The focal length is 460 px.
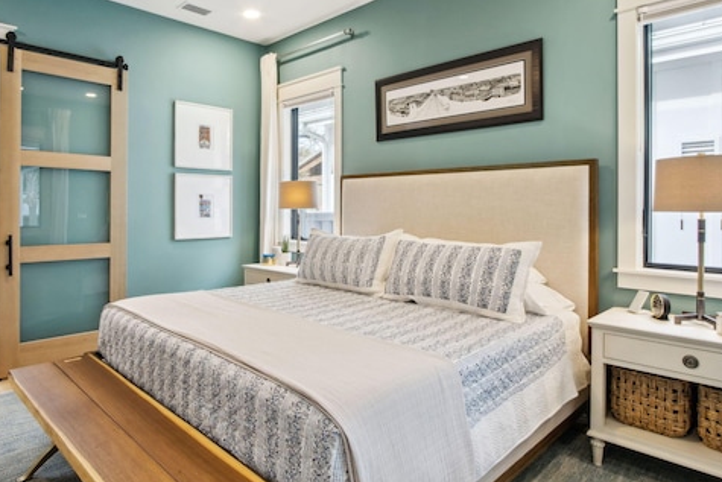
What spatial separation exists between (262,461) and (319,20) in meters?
3.81

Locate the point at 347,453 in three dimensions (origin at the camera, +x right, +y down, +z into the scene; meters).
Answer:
(-0.04, 0.55, 1.22)

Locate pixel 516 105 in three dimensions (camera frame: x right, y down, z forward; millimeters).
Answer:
(985, -875, 3041)

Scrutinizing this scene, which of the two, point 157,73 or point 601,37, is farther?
point 157,73

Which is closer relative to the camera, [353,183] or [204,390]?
[204,390]

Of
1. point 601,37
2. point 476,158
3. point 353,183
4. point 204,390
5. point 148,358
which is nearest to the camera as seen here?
point 204,390

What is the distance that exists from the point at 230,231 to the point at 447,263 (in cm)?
268

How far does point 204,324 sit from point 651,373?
2.01 metres

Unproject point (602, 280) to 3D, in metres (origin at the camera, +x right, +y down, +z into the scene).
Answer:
(1.35, 0.22, 2.74)

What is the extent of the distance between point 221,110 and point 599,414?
3.84m

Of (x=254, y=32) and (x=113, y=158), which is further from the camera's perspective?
(x=254, y=32)

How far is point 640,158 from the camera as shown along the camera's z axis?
8.55 ft

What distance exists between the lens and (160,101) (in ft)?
12.9

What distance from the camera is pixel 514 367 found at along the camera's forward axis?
1948 mm

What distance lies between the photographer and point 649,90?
2653 mm

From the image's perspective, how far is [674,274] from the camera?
2.50m

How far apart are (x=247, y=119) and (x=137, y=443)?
12.0ft

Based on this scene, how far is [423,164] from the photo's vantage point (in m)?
3.50

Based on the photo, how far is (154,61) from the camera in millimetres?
3868

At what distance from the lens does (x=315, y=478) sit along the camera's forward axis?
1.24m

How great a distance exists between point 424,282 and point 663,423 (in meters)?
1.23

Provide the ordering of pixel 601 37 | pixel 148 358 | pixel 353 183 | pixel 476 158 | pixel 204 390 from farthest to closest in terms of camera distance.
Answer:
1. pixel 353 183
2. pixel 476 158
3. pixel 601 37
4. pixel 148 358
5. pixel 204 390

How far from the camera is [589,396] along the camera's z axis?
2.67 m
